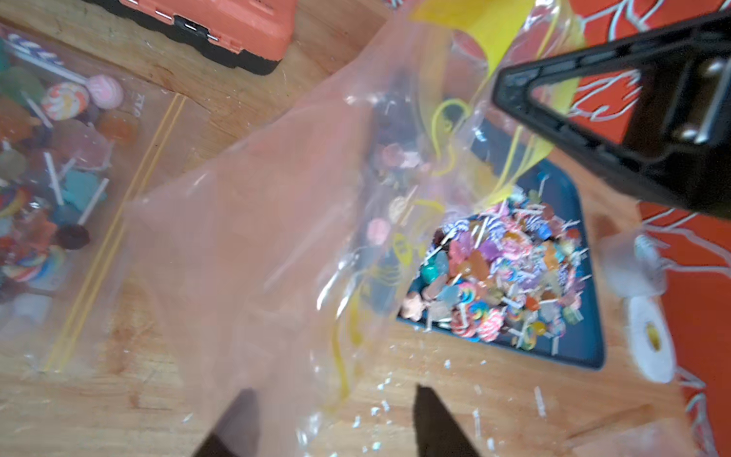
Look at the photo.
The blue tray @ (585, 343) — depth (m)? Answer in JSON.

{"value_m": 0.458}

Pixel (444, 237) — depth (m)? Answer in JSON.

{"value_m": 0.330}

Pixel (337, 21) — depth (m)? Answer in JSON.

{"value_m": 0.362}

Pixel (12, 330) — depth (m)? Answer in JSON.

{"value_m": 0.158}

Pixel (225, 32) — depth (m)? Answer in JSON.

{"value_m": 0.233}

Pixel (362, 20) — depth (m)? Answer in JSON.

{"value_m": 0.386}

